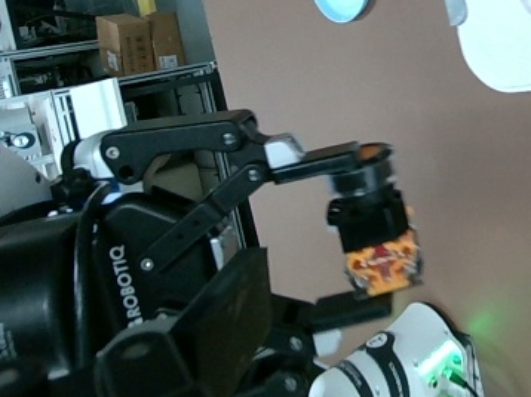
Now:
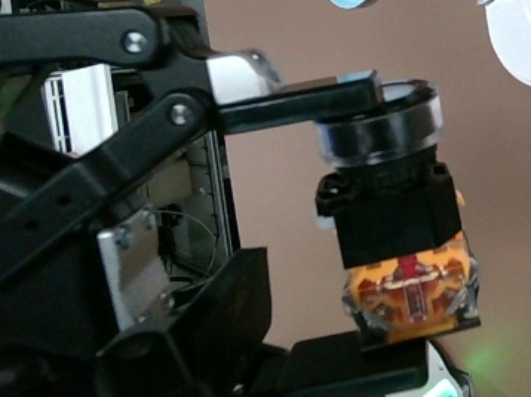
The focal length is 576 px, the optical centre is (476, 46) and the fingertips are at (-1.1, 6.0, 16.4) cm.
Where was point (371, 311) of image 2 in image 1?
[360, 278]
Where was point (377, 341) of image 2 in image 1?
[363, 294]
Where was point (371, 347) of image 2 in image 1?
[361, 297]
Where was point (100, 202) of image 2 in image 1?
[213, 223]
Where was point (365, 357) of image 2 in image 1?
[357, 303]
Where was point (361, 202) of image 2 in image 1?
[351, 216]
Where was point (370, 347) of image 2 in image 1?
[360, 297]
